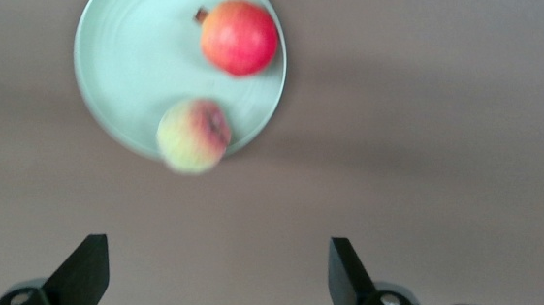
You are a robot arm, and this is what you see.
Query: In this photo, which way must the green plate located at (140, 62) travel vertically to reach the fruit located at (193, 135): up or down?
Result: Down
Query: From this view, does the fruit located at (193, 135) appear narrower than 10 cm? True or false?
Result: True
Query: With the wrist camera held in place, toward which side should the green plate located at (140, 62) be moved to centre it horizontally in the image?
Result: Right
